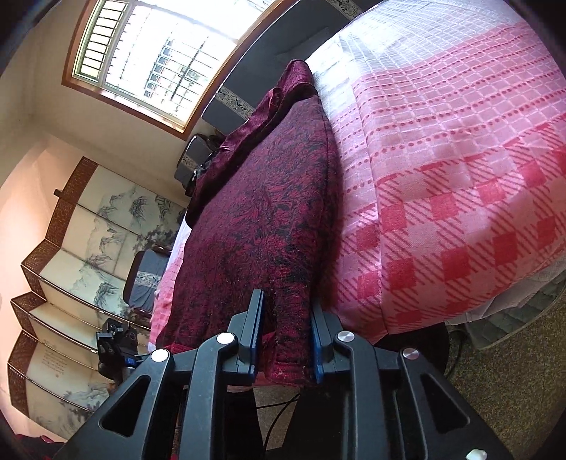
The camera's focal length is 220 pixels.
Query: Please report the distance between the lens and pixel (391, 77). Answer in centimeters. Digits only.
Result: 12.9
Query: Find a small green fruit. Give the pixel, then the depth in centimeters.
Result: Can't see any small green fruit
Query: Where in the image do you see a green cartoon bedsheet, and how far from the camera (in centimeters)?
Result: Not in this picture
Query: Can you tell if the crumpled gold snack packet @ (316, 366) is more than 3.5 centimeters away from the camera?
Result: Not in the image
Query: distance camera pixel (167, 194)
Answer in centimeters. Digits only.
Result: 211.9
